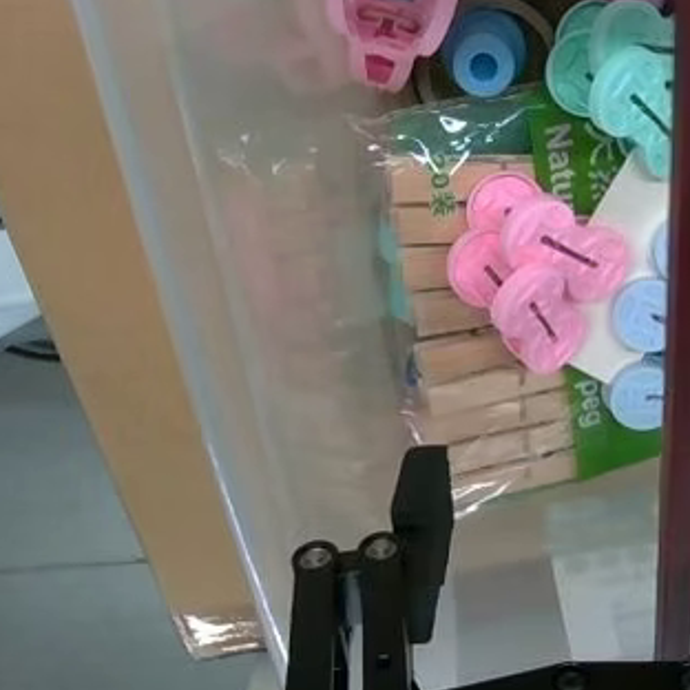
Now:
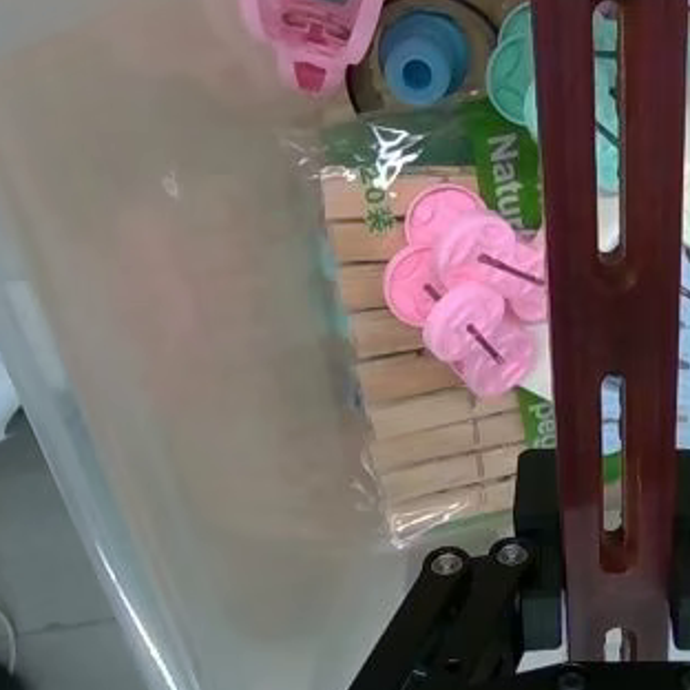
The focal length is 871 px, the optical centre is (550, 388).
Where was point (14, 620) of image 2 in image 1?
out of view
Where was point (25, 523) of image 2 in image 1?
out of view
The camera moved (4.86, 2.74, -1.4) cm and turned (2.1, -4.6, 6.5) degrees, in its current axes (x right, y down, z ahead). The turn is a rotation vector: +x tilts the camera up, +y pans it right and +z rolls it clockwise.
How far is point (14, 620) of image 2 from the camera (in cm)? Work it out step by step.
Match in image 1: out of view, so can't triangulate
Depth ~ 101.4 cm
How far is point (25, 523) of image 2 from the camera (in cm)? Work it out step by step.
Match in image 1: out of view, so can't triangulate
Depth ~ 95.5 cm
